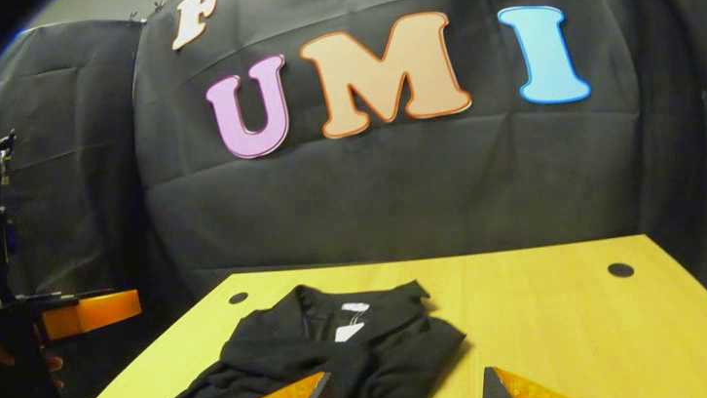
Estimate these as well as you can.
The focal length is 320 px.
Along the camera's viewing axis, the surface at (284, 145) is 32.6 inches out.
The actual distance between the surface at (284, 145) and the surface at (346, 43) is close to 13.2 inches.
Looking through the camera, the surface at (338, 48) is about 28.4 inches away.
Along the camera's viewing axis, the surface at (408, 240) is 31.1 inches out.
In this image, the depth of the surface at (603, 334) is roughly 12.3 inches.
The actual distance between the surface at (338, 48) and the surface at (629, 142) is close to 29.6 inches.
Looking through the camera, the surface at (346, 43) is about 28.1 inches away.
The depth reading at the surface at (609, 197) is 24.2 inches.
